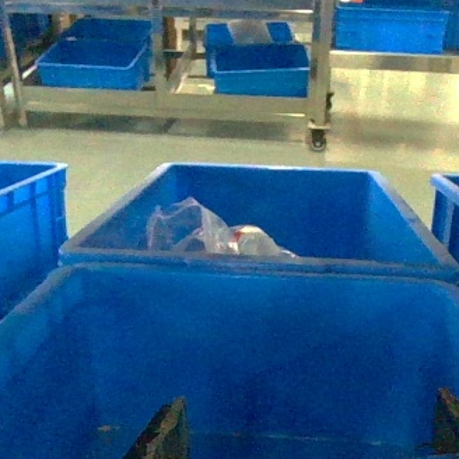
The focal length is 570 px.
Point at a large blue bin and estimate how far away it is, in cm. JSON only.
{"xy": [350, 207], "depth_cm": 89.6}
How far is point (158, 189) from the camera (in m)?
0.809
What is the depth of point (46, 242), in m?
0.862
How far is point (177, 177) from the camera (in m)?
0.907
